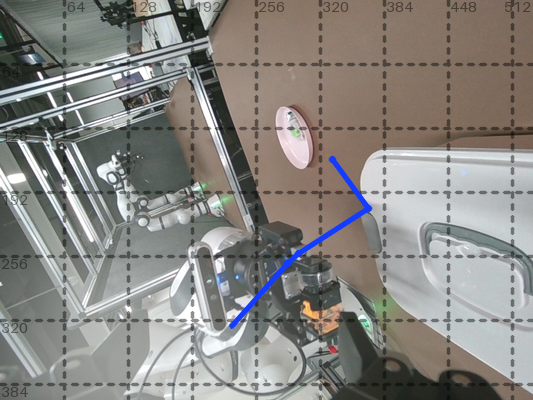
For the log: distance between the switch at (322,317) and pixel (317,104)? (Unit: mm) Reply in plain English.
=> The segment joining the switch at (322,317) and pixel (317,104) has a length of 556mm.
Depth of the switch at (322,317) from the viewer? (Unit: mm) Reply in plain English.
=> The switch at (322,317) has a depth from the camera of 330mm.
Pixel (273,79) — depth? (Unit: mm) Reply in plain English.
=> Relative to the camera, pixel (273,79) sits at a depth of 918mm.
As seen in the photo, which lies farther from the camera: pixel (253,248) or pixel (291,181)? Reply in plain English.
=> Of pixel (253,248) and pixel (291,181), the more remote from the camera is pixel (291,181).
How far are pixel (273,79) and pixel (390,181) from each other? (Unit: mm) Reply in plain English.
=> Measured in 3D, the distance from pixel (273,79) to pixel (390,181) is 642mm.
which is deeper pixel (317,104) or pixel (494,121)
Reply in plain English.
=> Of pixel (317,104) and pixel (494,121), the camera is farther from pixel (317,104).
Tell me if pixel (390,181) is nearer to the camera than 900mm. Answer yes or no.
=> Yes.
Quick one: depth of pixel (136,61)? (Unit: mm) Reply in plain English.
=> Pixel (136,61) is at a depth of 1256mm.
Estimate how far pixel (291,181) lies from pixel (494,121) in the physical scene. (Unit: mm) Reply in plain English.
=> Straight-line distance, pixel (494,121) to pixel (291,181): 735mm.
